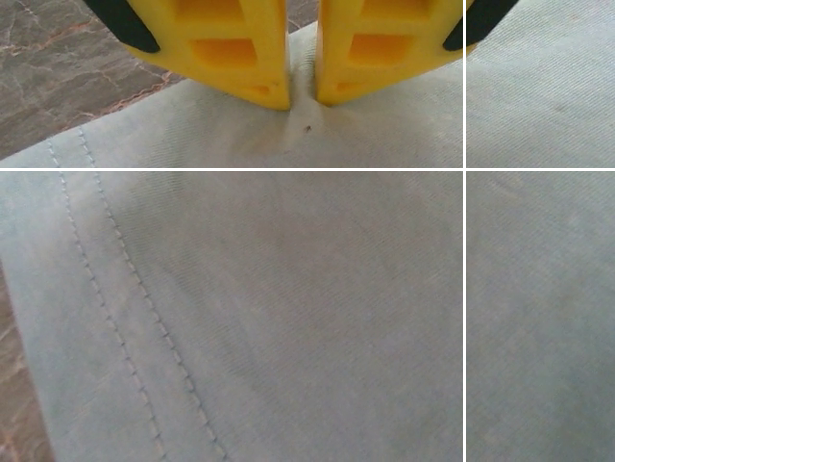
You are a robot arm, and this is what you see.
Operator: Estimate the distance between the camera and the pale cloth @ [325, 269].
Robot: 68mm.
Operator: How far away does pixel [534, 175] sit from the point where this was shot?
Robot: 72mm.
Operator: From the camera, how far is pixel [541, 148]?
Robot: 74mm.
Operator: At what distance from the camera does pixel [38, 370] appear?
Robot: 64mm.
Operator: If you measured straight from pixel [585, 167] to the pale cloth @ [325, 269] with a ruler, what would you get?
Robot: 54mm.
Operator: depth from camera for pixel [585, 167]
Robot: 71mm.
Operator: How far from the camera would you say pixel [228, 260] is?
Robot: 71mm.
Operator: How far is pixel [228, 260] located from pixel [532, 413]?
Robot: 54mm.
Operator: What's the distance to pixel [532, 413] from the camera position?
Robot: 53mm.
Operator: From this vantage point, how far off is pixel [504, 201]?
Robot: 70mm.
